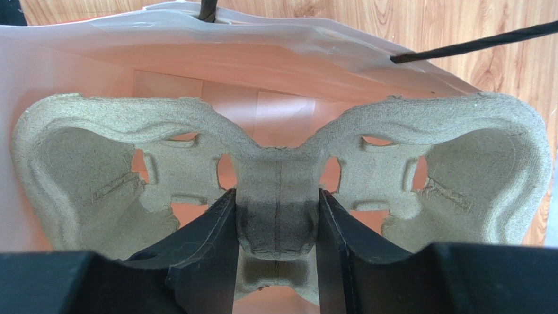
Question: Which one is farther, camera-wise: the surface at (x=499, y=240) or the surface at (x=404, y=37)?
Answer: The surface at (x=404, y=37) is the farther one.

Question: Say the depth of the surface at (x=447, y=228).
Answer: Approximately 0.150 meters.

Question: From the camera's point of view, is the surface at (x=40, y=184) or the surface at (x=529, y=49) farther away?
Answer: The farther one is the surface at (x=529, y=49).

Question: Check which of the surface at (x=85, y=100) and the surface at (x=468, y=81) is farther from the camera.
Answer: The surface at (x=468, y=81) is farther.

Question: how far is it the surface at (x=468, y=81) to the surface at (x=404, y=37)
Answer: The distance is about 0.123 meters.

